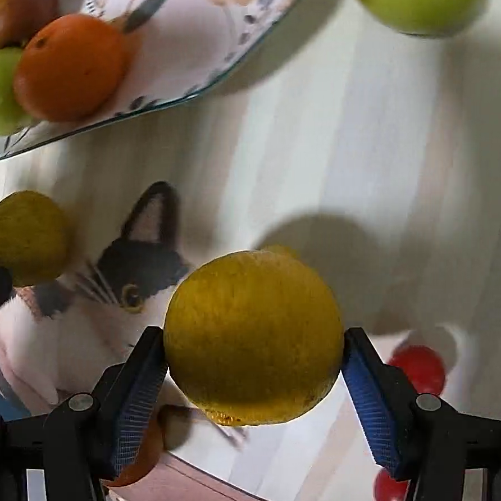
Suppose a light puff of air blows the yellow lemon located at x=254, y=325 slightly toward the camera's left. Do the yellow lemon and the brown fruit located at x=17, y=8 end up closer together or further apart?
closer together
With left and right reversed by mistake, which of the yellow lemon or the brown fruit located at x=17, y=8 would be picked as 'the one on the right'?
the brown fruit
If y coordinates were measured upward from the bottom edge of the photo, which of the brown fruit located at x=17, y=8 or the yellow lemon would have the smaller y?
the yellow lemon
